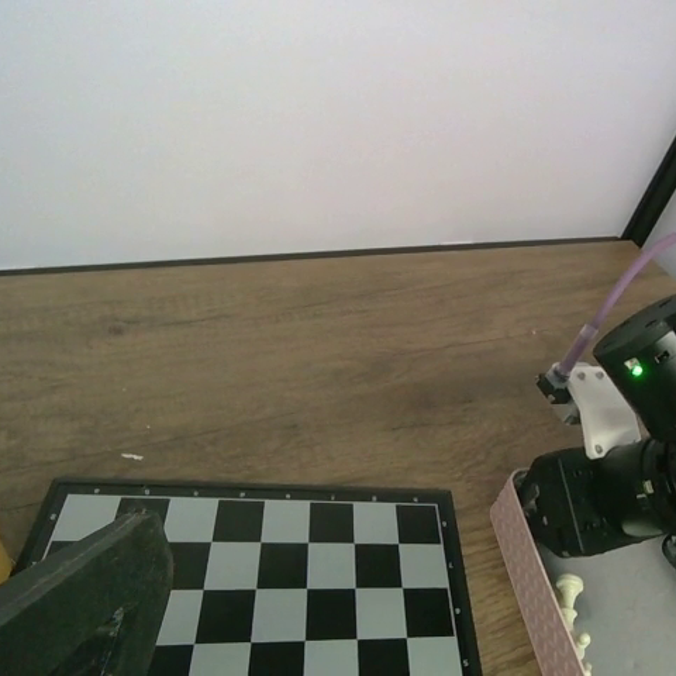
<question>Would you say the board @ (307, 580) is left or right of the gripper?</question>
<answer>Left.</answer>
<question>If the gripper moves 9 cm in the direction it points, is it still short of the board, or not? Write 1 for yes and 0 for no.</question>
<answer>1</answer>
